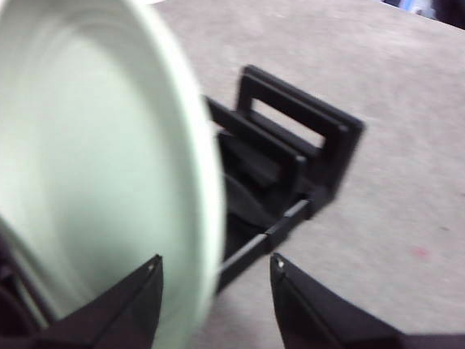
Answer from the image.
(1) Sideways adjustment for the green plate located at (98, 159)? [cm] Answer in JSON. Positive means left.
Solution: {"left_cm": 6}
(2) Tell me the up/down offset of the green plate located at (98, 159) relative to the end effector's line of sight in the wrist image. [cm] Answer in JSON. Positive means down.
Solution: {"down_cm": -2}
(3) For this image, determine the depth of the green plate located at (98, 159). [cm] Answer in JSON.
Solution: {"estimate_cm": 18}
